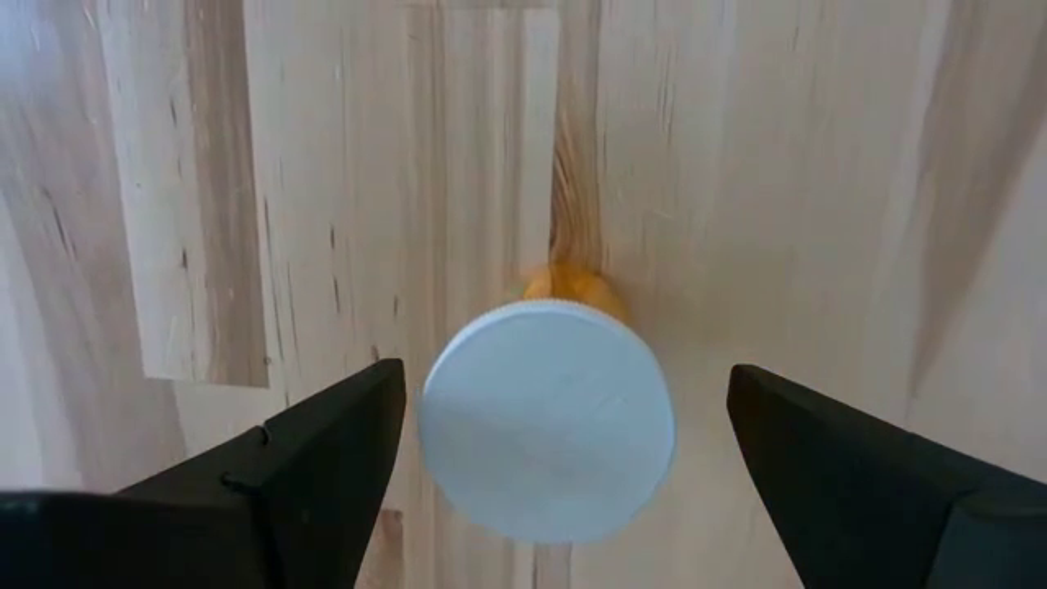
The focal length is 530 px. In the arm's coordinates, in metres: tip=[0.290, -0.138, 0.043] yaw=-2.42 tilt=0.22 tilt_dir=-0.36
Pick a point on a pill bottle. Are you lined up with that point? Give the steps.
Pill bottle: at (548, 421)
Spot straight below the gripper: (576, 391)
Error right in the image ≈ -0.004 m
Error up in the image ≈ 0.001 m
Image right, in the arm's axes = (cos(yaw), sin(yaw)) = (cos(-2.42), sin(-2.42)) = (-0.751, -0.661)
Image up, in the arm's axes = (-sin(yaw), cos(yaw)) = (0.661, -0.751)
Move = error right × image right + error up × image up = -0.004 × (-0.751, -0.661) + 0.001 × (0.661, -0.751) = (0.004, 0.002) m
Target = tip + move = (0.290, -0.138) + (0.004, 0.002) = (0.294, -0.136) m
Distance to move = √(0.004² + 0.002²) = 0.004 m
Lined up (within 0.02 m)? 0.004 < 0.02, so yes
